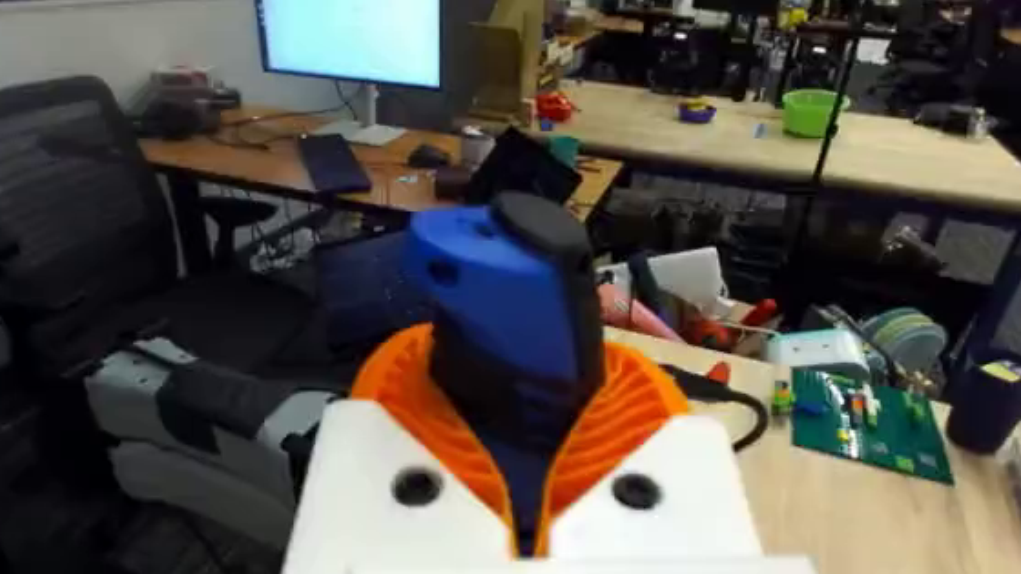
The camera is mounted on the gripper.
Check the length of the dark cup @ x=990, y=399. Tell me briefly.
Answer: The real-world length of the dark cup @ x=990, y=399 comes to approximately 11.9 cm.
